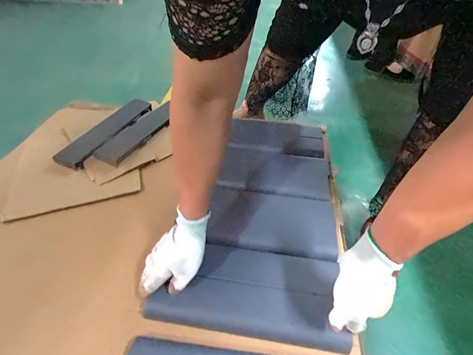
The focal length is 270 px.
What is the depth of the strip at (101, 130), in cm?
78.1
